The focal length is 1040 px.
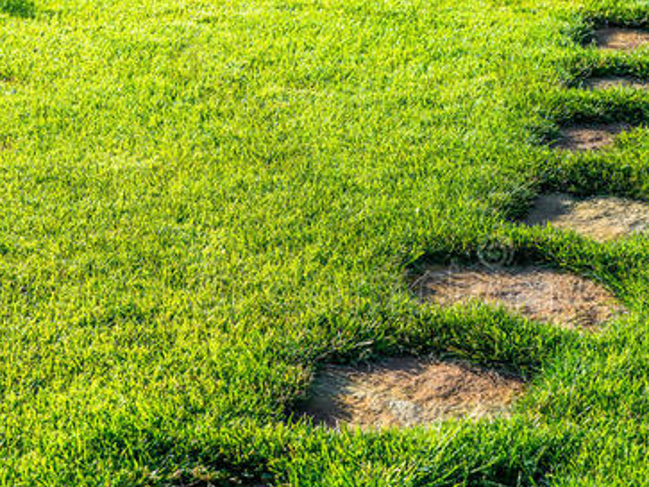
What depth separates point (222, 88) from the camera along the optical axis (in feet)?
18.4

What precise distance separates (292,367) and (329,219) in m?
1.08

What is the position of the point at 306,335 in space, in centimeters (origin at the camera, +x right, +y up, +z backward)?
(-6, -30, -343)

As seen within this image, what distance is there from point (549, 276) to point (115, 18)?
3.99m

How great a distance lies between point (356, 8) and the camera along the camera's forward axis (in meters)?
7.10

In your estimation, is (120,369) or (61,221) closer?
(120,369)

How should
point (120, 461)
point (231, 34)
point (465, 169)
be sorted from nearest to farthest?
point (120, 461), point (465, 169), point (231, 34)

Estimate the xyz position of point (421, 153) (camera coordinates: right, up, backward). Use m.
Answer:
(0.45, 0.42, -4.81)

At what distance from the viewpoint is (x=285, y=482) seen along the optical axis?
2816mm

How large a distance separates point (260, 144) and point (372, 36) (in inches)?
75.2

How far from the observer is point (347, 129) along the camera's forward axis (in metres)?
5.07

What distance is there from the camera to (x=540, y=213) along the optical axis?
4338 millimetres

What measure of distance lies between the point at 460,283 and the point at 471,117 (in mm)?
1615

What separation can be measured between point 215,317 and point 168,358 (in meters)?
0.28

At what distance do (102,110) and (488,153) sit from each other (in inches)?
77.2

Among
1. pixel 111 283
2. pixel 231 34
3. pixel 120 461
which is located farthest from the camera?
pixel 231 34

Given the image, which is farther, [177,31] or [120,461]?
[177,31]

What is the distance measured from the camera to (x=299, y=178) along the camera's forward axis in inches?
180

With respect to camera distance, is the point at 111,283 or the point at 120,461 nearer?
the point at 120,461

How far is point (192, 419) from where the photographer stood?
9.90 feet

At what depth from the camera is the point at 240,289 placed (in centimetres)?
371

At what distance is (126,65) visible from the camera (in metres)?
5.96

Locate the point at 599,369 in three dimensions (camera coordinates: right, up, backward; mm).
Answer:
(862, -395, -3185)
